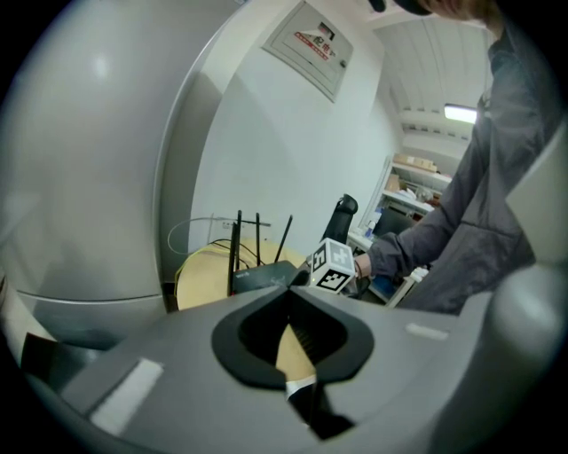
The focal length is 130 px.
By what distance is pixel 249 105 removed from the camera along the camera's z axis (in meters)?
0.427

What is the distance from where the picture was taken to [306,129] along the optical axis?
0.591 metres

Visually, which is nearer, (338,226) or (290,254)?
(290,254)

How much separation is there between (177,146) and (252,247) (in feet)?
2.029

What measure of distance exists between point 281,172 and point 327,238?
0.479 meters

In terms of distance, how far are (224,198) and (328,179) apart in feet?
2.062

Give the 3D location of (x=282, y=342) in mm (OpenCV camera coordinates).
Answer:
(-7, 275, 253)

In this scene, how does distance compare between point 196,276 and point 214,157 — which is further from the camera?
point 214,157

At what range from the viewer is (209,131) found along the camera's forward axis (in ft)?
1.343

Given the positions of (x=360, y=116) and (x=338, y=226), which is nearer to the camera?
(x=360, y=116)

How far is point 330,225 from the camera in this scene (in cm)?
118.8

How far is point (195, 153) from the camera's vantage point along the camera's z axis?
53.3 cm

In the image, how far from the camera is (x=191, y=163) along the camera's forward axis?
543 millimetres

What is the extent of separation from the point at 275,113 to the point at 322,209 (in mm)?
640

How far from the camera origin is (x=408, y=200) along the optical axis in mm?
1333

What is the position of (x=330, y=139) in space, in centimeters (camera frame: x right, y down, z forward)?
(26.3, -50.1, 68.4)

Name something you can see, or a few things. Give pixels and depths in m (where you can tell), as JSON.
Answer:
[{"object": "router", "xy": [266, 275], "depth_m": 0.401}, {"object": "framed notice", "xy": [309, 43]}]

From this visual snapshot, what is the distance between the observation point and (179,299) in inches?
9.82
